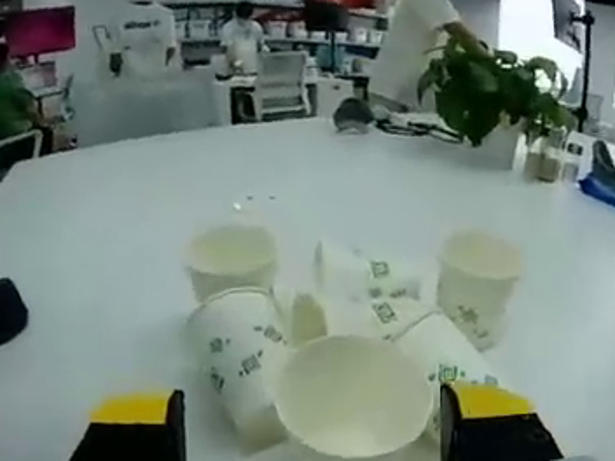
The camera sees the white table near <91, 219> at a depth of 50.0 cm.
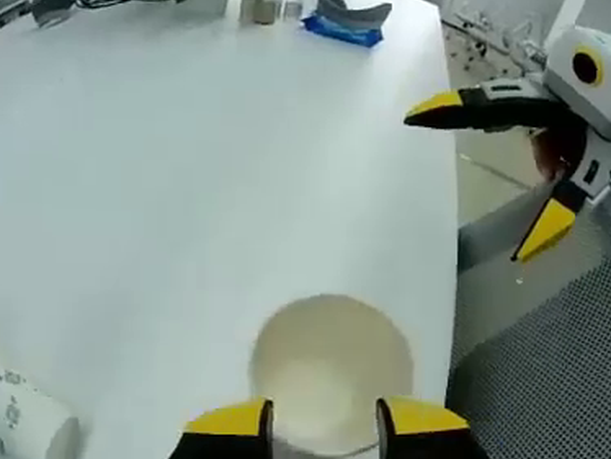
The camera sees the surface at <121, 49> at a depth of 49.1 cm.
